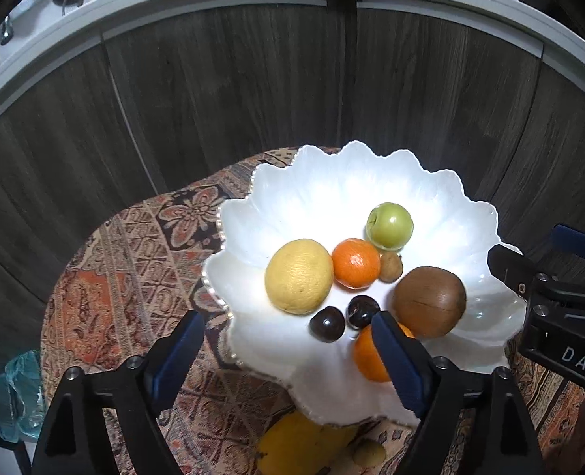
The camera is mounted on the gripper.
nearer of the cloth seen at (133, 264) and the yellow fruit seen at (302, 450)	the yellow fruit
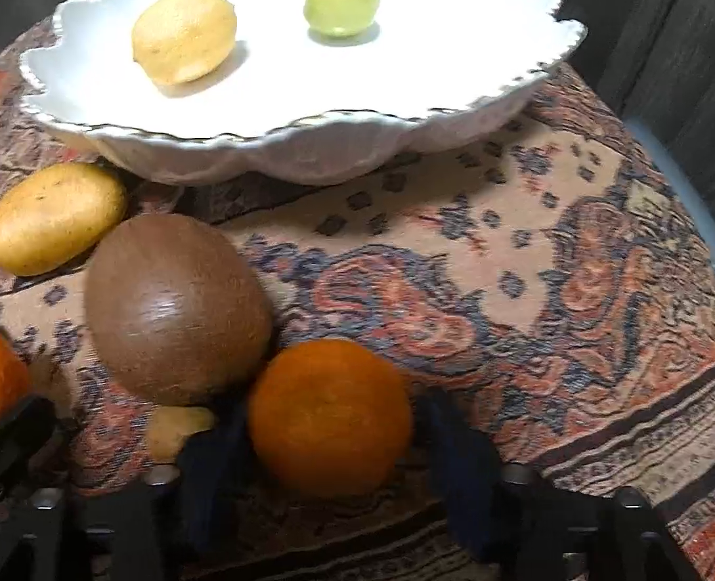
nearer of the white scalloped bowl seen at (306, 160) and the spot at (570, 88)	the white scalloped bowl seen at (306, 160)
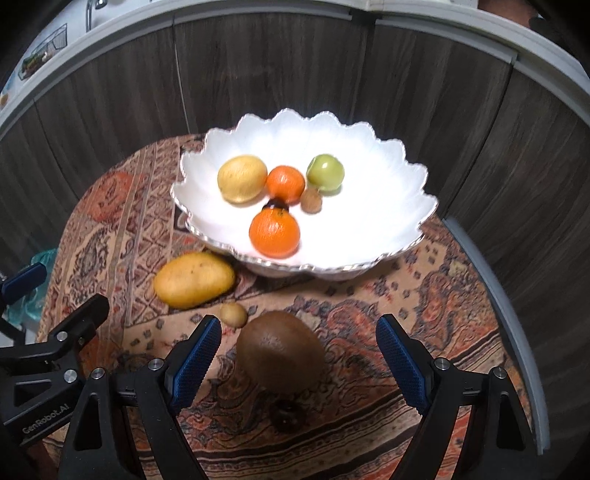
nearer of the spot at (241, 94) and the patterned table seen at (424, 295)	the patterned table seen at (424, 295)
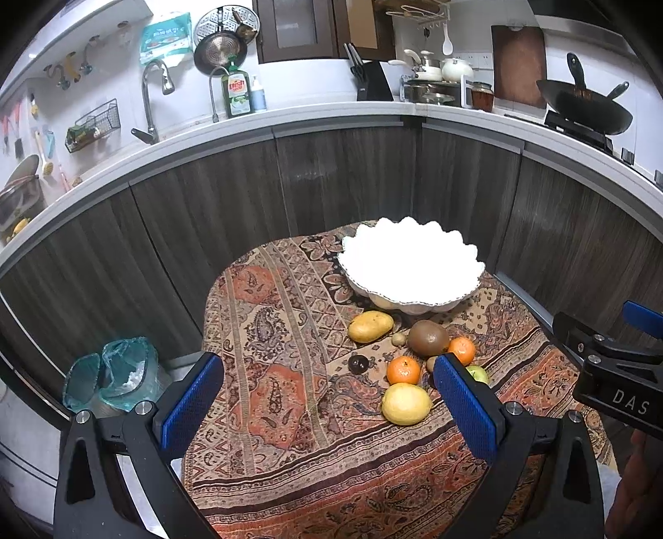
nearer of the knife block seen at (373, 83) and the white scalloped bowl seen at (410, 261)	the white scalloped bowl
